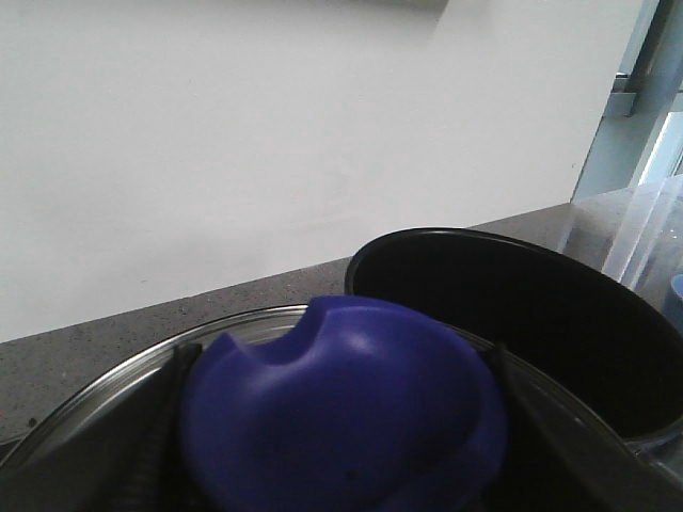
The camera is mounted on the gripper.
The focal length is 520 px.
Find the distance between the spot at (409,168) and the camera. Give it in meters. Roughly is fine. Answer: It's roughly 0.56 m from the lens.
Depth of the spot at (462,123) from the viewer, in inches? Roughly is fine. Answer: 23 in.
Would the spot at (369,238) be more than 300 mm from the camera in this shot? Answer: yes
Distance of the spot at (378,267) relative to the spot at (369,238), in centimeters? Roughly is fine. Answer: About 26 cm.
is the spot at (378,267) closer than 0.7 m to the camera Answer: yes
